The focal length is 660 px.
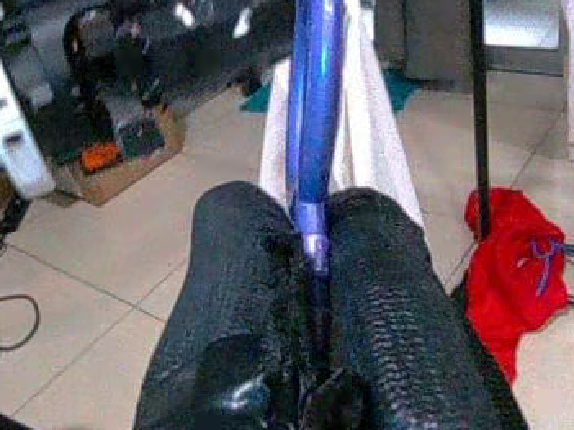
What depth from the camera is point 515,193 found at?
1.315 meters

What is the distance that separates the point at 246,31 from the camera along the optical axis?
0.185m

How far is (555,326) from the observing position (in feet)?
3.648

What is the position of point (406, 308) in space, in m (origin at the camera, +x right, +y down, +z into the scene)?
(0.012, 0.009, 0.069)

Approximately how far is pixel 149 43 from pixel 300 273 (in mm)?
117

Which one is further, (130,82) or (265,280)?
(130,82)

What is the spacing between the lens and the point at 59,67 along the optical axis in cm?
17.1

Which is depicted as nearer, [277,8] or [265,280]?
[265,280]

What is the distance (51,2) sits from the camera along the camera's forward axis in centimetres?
17.3

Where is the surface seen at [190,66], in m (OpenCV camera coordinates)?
(-0.027, -0.042, 0.181)

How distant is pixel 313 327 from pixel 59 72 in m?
0.129

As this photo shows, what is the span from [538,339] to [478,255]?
17.2cm

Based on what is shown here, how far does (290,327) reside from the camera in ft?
0.222

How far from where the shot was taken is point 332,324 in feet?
0.239

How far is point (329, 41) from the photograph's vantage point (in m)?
0.085

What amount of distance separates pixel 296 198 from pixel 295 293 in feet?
0.070

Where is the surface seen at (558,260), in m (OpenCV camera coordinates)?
(0.466, 0.075, 1.178)

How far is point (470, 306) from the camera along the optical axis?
1.133 m

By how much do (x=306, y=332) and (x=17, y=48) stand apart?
0.449 feet

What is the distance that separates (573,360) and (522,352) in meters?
0.072
